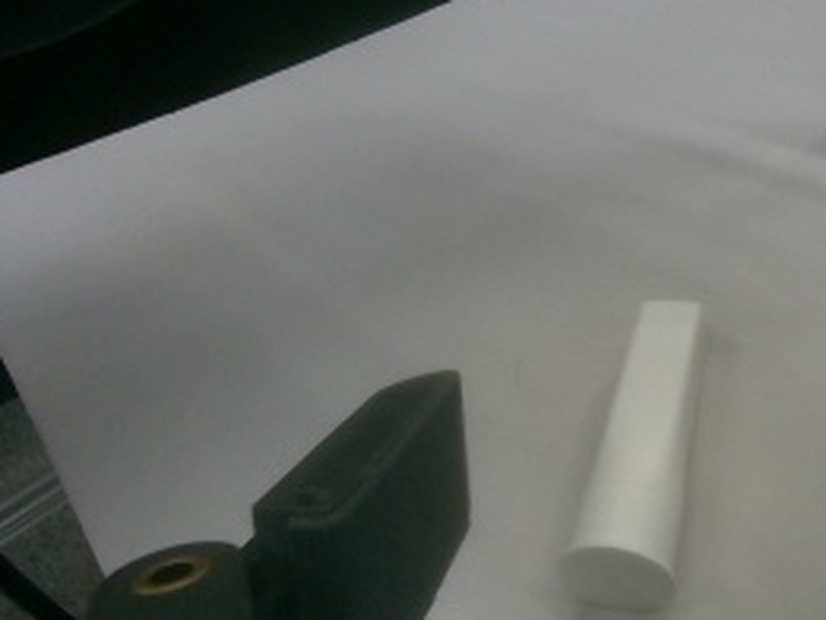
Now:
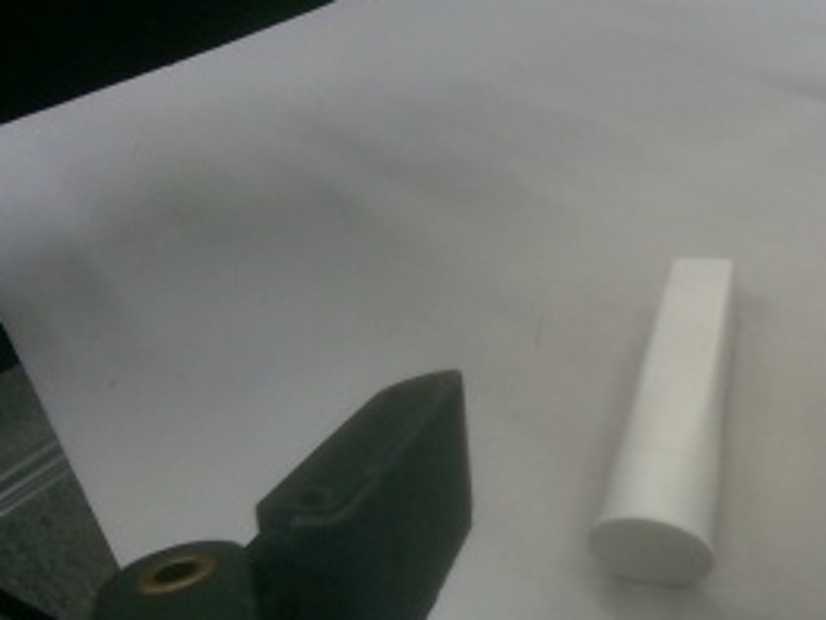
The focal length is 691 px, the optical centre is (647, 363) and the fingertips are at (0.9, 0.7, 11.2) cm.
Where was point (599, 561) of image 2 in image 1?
[569, 587]
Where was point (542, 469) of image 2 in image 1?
[518, 501]
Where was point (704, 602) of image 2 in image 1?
out of view
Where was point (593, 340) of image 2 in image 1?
[568, 378]
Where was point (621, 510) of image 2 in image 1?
[589, 539]
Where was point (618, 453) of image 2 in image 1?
[588, 486]
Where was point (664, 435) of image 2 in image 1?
[631, 468]
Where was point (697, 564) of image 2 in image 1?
[662, 590]
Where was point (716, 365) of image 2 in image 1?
[681, 403]
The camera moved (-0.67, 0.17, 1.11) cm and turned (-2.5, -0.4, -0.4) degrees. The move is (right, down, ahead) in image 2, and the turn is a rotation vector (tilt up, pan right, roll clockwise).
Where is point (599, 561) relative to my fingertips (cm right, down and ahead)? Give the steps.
In image 1: (569, 587)
Lens distortion: small
Corrected for the turn = (569, 587) rotated by (2.5, 0.4, 0.4) degrees = (573, 553)
Shift in x = 573 - 599 = -26 px
Pixels from centre = 573 - 647 = -74 px
Depth = (focal length × move right - pixels from centre × move ahead) / shift = (691 × (-0.67) - (-74) × 1.11) / (-26) = (-462.97 - (-82.14)) / (-26) = -380.83 / (-26) = 14.6 cm
Right of the camera = (x - centre x) × depth / focal length = (599 - 647) × 14.6 / 691 = -1.0 cm
Down from the camera = (y - centre y) × depth / focal length = (561 - 363) × 14.6 / 691 = 4.2 cm
Offset = (right, down, depth) - fingertips = (-1.0, 4.2, 14.6) - (0.9, 0.7, 11.2) = (-1.9, 3.5, 3.4) cm
Between the fingers? no
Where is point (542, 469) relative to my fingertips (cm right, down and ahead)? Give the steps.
In image 1: (518, 501)
Lens distortion: small
Corrected for the turn = (518, 501) rotated by (2.5, 0.4, 0.4) degrees = (523, 469)
Shift in x = 523 - 542 = -19 px
Pixels from centre = 523 - 647 = -124 px
Depth = (focal length × move right - pixels from centre × move ahead) / shift = (691 × (-0.67) - (-124) × 1.11) / (-19) = (-462.97 - (-137.64)) / (-19) = -325.33 / (-19) = 17.1 cm
Right of the camera = (x - centre x) × depth / focal length = (542 - 647) × 17.1 / 691 = -2.6 cm
Down from the camera = (y - centre y) × depth / focal length = (469 - 363) × 17.1 / 691 = 2.6 cm
Offset = (right, down, depth) - fingertips = (-2.6, 2.6, 17.1) - (0.9, 0.7, 11.2) = (-3.5, 1.9, 5.9) cm
Between the fingers? no
